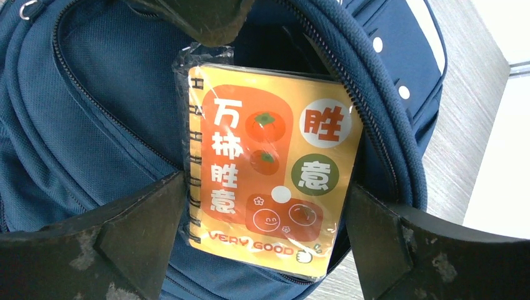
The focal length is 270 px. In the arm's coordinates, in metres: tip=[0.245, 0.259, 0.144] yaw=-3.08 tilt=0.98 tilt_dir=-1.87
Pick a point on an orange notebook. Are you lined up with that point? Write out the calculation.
Orange notebook: at (277, 125)
Going straight down, the gripper lands at: (261, 181)
Gap right in the image: about -0.007 m (as if seen from straight overhead; perspective puts the point's pixel right of the landing spot)
Gap up in the image: about 0.028 m
Image right, in the arm's axes = (cos(yaw), sin(yaw)) = (cos(-3.08), sin(-3.08)) = (-0.998, -0.062)
Image up, in the arm's axes = (-sin(yaw), cos(yaw)) = (0.062, -0.998)
Move = gap right * image right + gap up * image up = -0.007 * (-0.998, -0.062) + 0.028 * (0.062, -0.998) = (0.009, -0.028) m
Goal = tip + move = (0.245, 0.259) + (0.009, -0.028) = (0.254, 0.231) m
Distance to move = sqrt(0.009^2 + (-0.028)^2) = 0.029 m
Lined up (within 0.02 m)? 0.029 >= 0.02, so no
